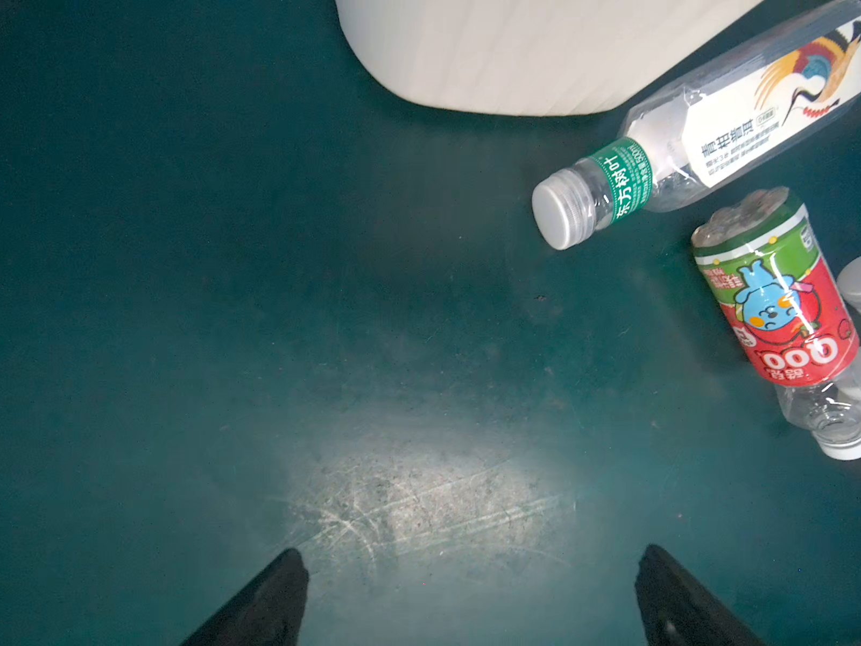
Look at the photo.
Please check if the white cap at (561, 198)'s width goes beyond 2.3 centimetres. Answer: yep
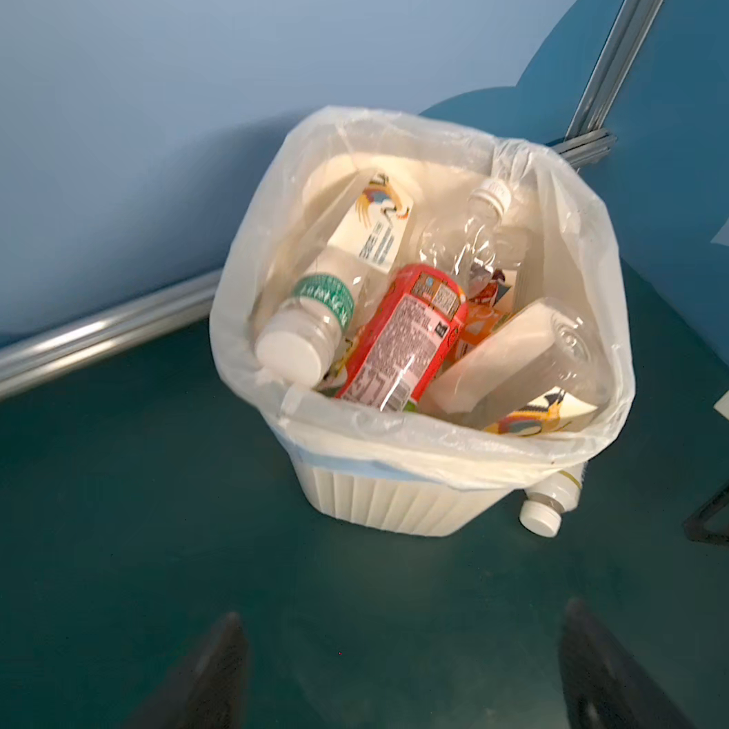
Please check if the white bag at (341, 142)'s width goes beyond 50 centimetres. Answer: nope
